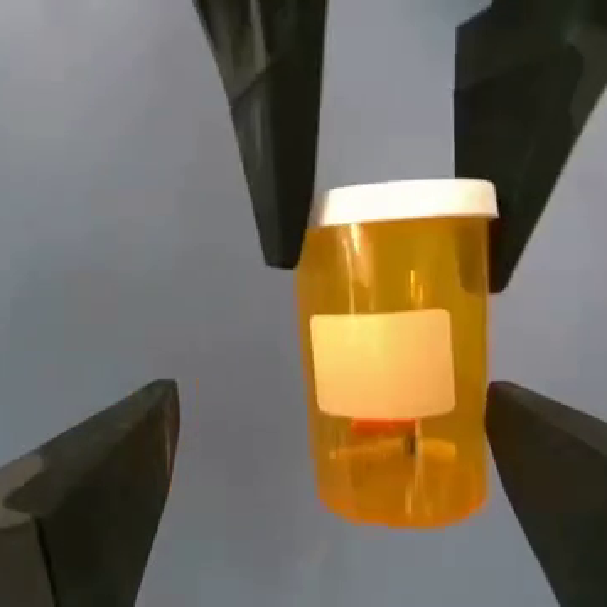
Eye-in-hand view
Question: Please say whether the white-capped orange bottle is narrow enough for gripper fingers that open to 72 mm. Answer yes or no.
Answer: Yes.

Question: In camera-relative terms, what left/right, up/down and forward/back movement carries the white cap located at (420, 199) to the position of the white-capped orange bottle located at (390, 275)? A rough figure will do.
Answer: Left 5 mm, down 14 mm and forward 1 mm.

